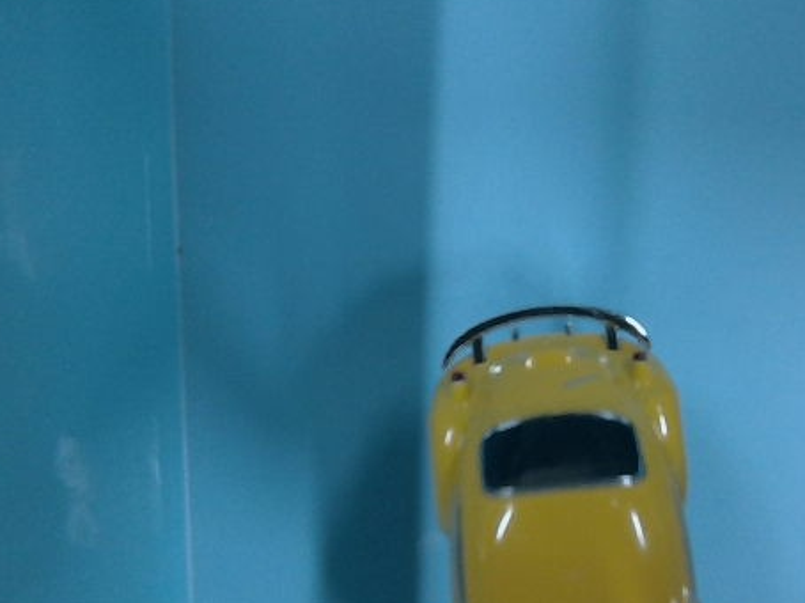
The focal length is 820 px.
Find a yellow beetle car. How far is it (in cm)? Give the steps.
Location: (559, 463)
Edges: (454, 556), (685, 533)
Apparent size = √((685 − 454)² + (556 − 533)²) = 232 px
Real size ≈ 3.6 cm
Depth = focal length × real size / apparent size = 820 × 3.6 / 232 = 12.7 cm
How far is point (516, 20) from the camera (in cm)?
17.9
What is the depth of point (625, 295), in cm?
19.1
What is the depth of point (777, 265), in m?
0.187
